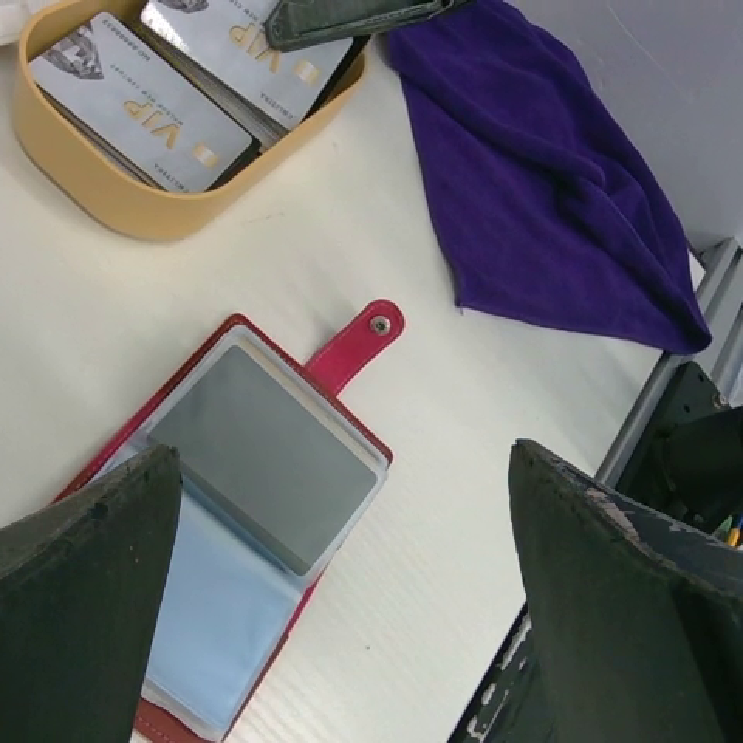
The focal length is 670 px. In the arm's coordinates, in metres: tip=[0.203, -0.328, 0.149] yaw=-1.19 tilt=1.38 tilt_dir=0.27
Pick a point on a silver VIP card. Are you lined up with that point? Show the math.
Silver VIP card: at (146, 115)
Spot straight below the gripper: (167, 565)
Error right in the image ≈ -0.043 m
Error up in the image ≈ 0.183 m
Image right, in the arm's axes = (cos(yaw), sin(yaw)) = (cos(-1.19), sin(-1.19)) = (0.372, -0.928)
Image up, in the arm's axes = (-sin(yaw), cos(yaw)) = (0.928, 0.372)
Move = error right * image right + error up * image up = -0.043 * (0.372, -0.928) + 0.183 * (0.928, 0.372) = (0.154, 0.108) m
Target = tip + move = (0.203, -0.328) + (0.154, 0.108) = (0.357, -0.220) m
Length of the move = sqrt(0.154^2 + 0.108^2) = 0.188 m
Lined up (within 0.02 m)? 0.188 >= 0.02, so no
